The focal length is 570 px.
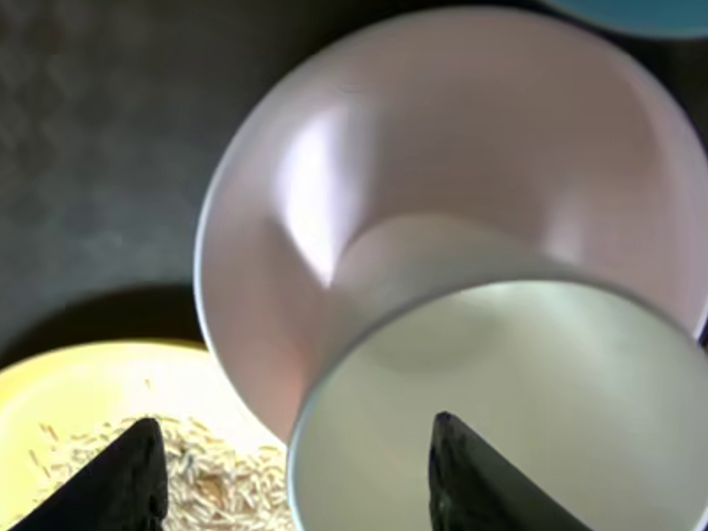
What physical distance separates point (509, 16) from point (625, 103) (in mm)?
42

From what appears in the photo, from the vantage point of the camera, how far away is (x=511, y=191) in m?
0.163

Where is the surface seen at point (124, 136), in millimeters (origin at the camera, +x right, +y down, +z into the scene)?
(-72, -41, 172)

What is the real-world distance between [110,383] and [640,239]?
0.578 ft

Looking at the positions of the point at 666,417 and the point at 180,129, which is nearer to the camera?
the point at 666,417

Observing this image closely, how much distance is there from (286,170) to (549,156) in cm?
7.3

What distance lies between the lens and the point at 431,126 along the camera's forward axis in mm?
155

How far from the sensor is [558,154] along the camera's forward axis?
16.3cm

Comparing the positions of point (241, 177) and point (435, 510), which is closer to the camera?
point (435, 510)

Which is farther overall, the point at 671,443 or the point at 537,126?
the point at 537,126

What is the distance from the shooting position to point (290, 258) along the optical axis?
17.5cm

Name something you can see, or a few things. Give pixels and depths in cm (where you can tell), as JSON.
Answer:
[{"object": "small white cup", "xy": [523, 436]}, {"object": "rice crumbs", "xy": [212, 470], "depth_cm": 20.1}, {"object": "pinkish-white bowl", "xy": [435, 152], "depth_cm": 15.8}]

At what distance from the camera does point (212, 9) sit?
0.538 feet

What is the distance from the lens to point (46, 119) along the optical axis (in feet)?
0.555

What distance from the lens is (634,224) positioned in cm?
18.0

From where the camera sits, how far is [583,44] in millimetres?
164

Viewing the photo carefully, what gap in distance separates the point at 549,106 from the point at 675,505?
99mm

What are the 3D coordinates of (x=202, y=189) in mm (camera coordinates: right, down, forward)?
(-49, -24, 178)
